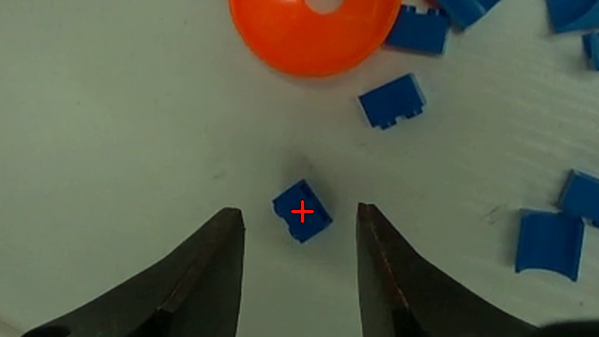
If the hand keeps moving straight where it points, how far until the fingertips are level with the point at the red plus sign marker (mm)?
About 17 millimeters.
